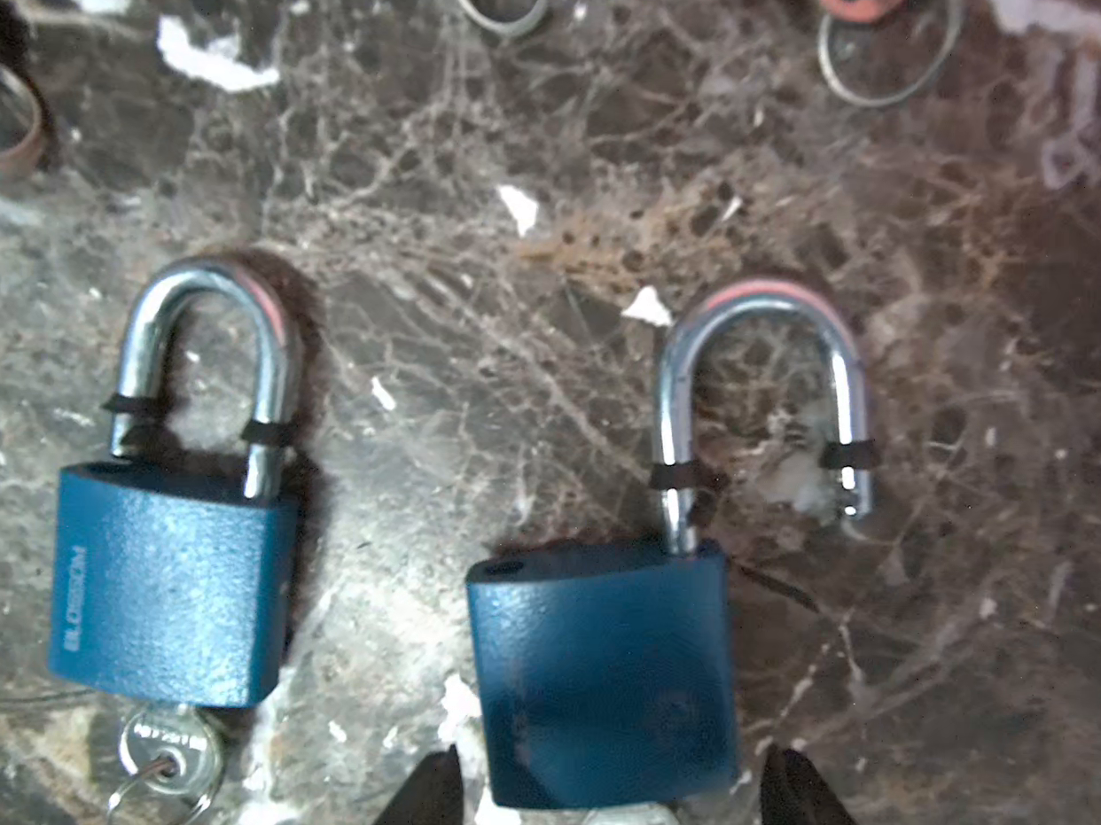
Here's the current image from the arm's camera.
(1) So how long's the padlock at pixel 175,548?
Solution: 7.2 cm
(2) I want to know how far the padlock at pixel 175,548 is from the camera.
Solution: 10.0 cm
(3) the depth at the shackle at pixel 748,297?
Solution: 10.1 cm
(4) distance from the shackle at pixel 748,297 to the padlock at pixel 175,548?
Solution: 10.5 cm
